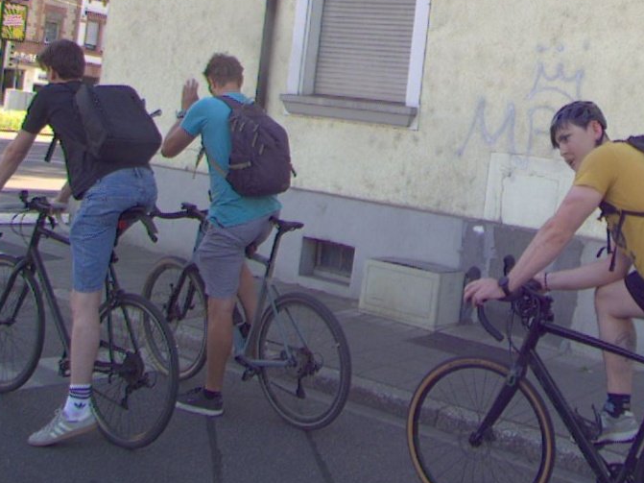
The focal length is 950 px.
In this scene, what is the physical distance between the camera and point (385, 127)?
828 centimetres

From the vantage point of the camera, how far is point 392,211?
818cm

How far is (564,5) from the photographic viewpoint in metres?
7.13

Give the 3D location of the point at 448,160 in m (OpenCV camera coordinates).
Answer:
(1.08, -0.65, 7.87)

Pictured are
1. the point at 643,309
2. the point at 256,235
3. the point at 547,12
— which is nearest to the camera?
the point at 643,309

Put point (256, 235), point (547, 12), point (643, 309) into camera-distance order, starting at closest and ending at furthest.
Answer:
point (643, 309) < point (256, 235) < point (547, 12)

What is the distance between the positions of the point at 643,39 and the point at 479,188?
1.78 meters

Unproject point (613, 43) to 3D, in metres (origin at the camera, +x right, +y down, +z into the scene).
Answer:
(2.21, -1.44, 6.87)

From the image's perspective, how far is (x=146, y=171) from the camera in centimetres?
467

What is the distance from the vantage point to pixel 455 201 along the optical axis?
7840 millimetres

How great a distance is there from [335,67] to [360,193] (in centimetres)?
124

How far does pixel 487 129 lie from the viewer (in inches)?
300

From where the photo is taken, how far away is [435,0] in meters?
7.90

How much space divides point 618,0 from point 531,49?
81cm

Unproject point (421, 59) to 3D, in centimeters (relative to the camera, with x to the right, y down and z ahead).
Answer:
(87, -150, 800)

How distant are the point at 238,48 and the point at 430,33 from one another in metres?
2.29

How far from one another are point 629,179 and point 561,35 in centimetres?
393

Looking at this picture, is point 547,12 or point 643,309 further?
point 547,12

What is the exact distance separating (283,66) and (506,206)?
273 centimetres

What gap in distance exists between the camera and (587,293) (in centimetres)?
397

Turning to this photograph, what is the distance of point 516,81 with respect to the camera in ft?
24.4

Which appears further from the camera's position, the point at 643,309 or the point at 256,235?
the point at 256,235
